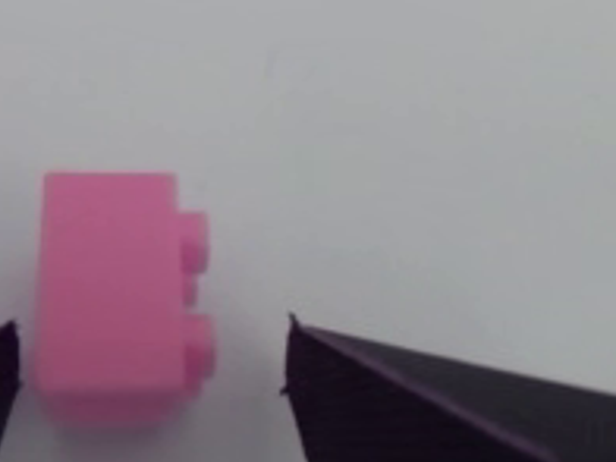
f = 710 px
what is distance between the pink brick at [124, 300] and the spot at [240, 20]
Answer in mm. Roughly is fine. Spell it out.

eighty-three millimetres

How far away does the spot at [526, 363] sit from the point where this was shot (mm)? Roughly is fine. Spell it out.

one hundred thirty-four millimetres

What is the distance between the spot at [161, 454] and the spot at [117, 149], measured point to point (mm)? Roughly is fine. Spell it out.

fifty-eight millimetres

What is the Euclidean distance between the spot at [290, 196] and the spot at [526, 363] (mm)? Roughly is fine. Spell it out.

fifty-seven millimetres

